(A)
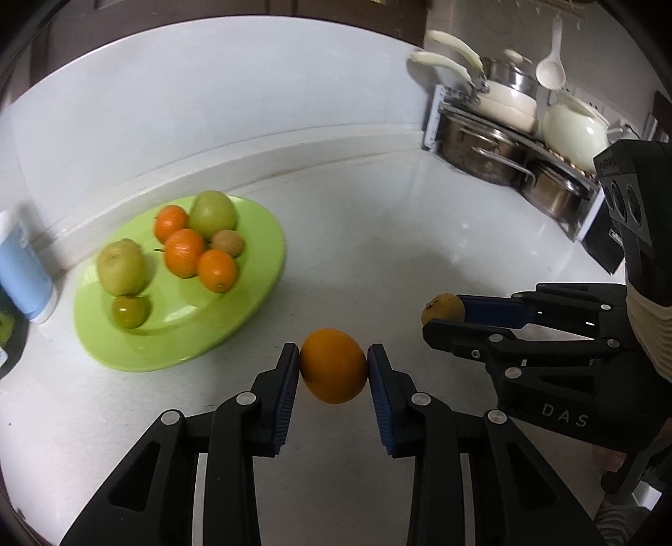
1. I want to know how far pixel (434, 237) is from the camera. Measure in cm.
27.5
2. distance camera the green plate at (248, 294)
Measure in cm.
18.1
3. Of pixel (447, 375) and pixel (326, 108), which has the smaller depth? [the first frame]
pixel (447, 375)
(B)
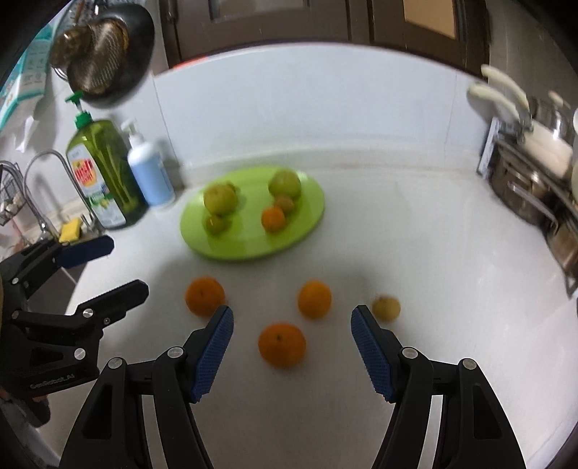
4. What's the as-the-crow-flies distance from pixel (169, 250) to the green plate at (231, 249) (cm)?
11.3
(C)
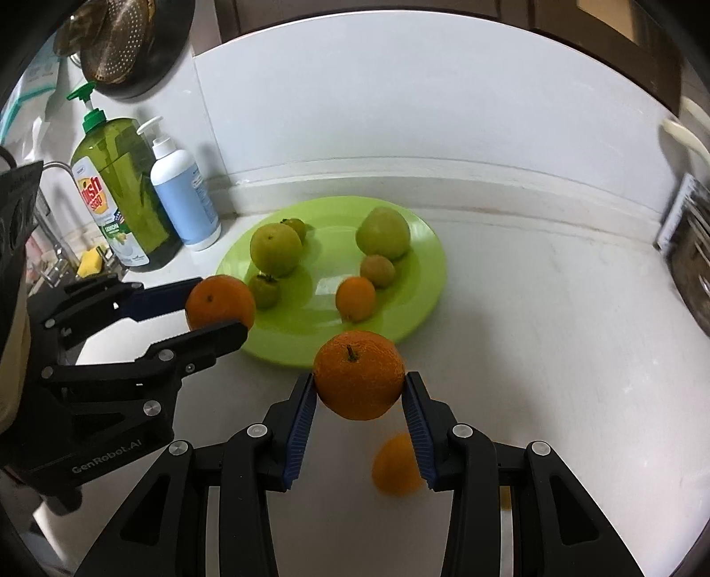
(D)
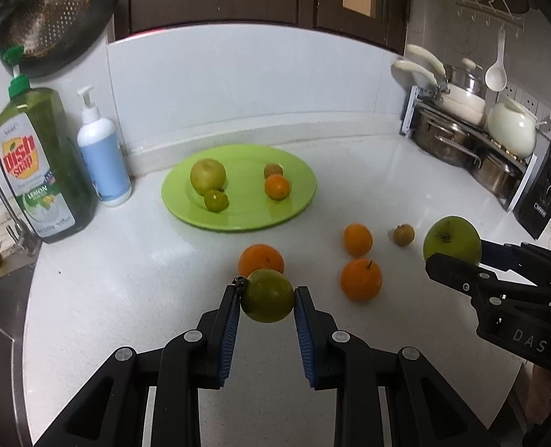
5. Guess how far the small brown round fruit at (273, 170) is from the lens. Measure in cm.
33.0
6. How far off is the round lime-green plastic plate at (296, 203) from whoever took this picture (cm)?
29.4
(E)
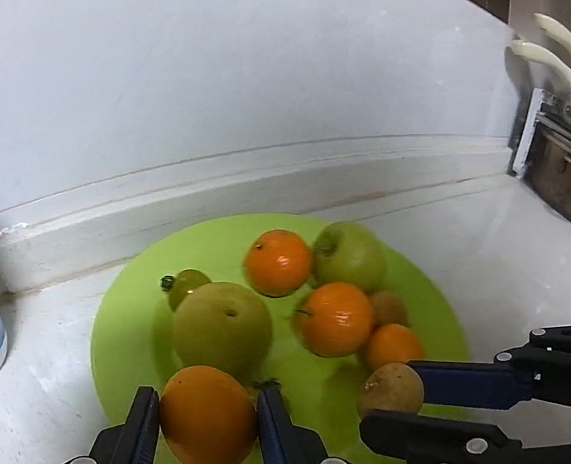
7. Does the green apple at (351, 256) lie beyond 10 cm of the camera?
Yes
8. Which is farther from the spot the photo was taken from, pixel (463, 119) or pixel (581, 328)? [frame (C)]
pixel (463, 119)
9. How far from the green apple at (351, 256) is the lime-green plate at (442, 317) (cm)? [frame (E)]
7.4
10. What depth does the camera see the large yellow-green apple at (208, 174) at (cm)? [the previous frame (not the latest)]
28.5
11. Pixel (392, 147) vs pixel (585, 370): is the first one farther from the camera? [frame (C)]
Yes
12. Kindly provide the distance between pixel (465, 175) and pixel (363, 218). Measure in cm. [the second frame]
35.4
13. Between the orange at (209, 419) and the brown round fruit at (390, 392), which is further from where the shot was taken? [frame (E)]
brown round fruit
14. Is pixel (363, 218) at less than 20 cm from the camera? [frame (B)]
No
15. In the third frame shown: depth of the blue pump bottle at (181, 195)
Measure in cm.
24.8
